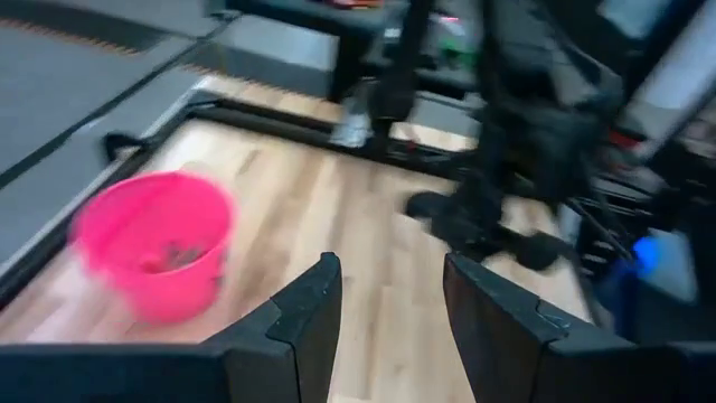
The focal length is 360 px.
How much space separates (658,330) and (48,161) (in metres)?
2.346

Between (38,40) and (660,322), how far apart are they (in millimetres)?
3532

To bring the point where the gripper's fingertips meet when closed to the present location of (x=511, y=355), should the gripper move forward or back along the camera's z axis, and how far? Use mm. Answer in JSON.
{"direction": "back", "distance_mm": 42}

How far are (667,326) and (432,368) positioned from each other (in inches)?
27.75

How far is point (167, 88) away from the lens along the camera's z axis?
2297mm

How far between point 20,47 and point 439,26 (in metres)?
2.725

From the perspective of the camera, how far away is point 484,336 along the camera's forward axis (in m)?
0.078

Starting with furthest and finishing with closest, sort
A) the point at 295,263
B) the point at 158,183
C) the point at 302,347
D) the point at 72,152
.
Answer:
the point at 72,152, the point at 295,263, the point at 158,183, the point at 302,347

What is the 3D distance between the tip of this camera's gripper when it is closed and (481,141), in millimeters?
286

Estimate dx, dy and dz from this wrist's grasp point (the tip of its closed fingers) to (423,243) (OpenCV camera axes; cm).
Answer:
(8.9, 4.2, 46.9)

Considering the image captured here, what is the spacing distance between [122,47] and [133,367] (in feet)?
10.675

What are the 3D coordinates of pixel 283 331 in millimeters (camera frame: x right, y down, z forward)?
(-13, 22, 62)

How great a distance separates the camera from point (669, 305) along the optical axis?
771 millimetres

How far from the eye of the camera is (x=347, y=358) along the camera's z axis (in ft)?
1.380

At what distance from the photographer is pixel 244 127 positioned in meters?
0.699

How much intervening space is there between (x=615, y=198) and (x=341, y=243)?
1.967 ft

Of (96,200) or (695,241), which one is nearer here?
(96,200)

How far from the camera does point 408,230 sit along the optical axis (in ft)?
1.948

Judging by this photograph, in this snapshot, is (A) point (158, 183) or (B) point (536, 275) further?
(B) point (536, 275)

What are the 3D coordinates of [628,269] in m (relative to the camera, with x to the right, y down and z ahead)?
(0.584, 0.141, 0.786)

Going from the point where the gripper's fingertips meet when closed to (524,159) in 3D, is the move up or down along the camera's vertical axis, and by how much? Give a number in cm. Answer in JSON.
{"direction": "up", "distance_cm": 5.9}

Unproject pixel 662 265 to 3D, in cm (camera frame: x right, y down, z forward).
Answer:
(63.3, 12.8, 75.3)

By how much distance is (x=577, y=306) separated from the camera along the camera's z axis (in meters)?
0.547

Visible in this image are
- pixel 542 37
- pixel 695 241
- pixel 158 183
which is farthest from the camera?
pixel 695 241

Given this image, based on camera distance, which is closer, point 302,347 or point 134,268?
point 302,347

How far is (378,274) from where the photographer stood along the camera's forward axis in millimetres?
517

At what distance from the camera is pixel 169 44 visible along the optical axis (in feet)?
8.994
